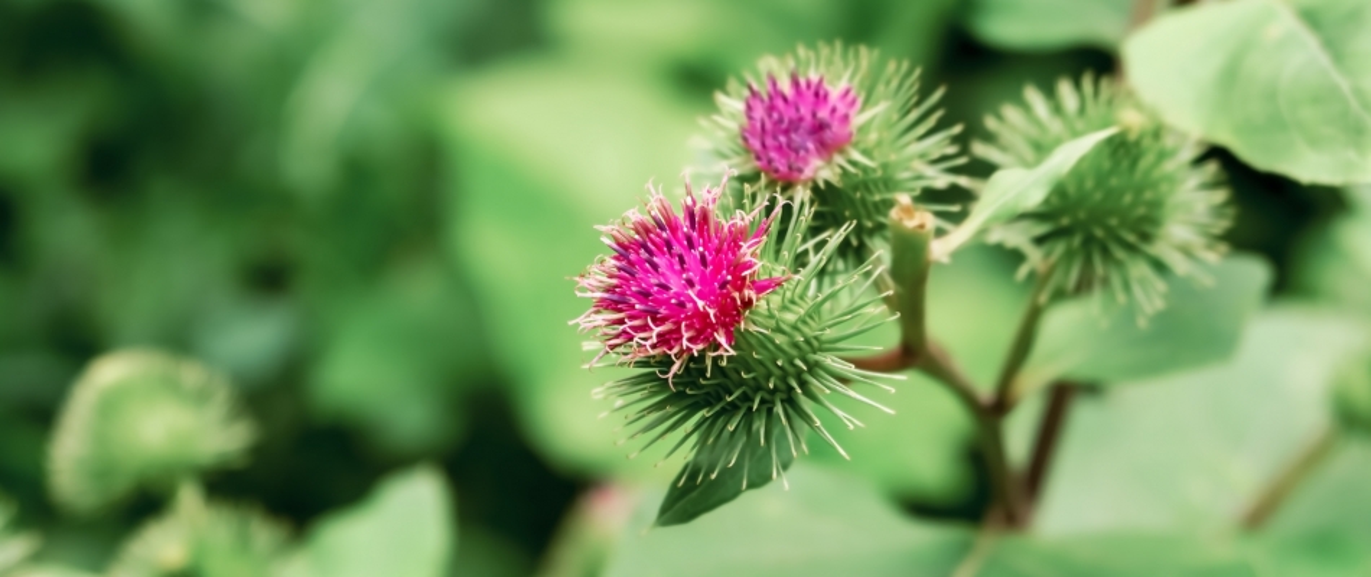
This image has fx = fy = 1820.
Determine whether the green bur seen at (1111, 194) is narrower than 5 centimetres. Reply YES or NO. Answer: YES
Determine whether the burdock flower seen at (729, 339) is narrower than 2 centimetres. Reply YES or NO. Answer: NO
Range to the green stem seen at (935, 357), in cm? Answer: 25 centimetres
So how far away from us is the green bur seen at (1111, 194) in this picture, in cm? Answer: 25 centimetres
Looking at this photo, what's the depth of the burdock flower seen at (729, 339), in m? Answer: 0.22 metres
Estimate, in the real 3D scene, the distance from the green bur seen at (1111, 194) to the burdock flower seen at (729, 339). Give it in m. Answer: 0.07 metres
